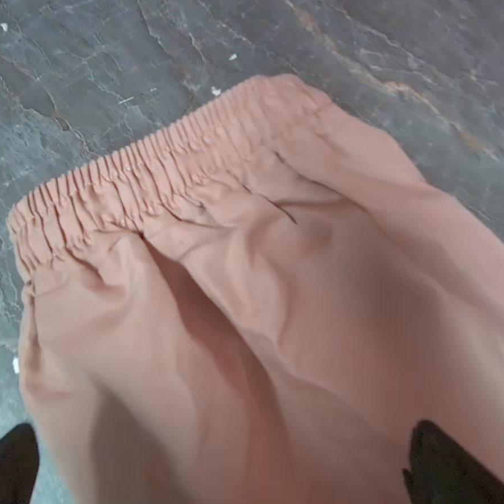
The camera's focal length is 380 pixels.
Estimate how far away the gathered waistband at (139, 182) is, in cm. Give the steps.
True size ≈ 14.5 cm
Opposite edges: (15, 246), (319, 91)
Size in the image = √((319 − 15)² + (246 − 91)²) = 341 px
Distance = focal length × true size ÷ size in the image = 380 × 14.5 ÷ 341 = 16.2 cm
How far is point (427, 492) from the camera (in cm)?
8.7
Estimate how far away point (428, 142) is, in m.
0.258
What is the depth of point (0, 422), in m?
0.176
